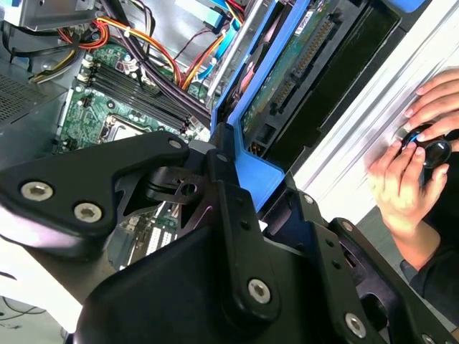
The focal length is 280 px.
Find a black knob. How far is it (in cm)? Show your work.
Location: (439, 148)
Endpoints: (412, 130), (443, 163)
Size in the image = √((443 - 412)² + (163 - 130)²) = 45 px
Physical size ≈ 6.3 cm
Distance from the camera = focal length · physical size / size in the image = 280 · 6.3 / 45 = 39.2 cm
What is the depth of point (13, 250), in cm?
6.3
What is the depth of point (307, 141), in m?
0.129
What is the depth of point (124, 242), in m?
0.422
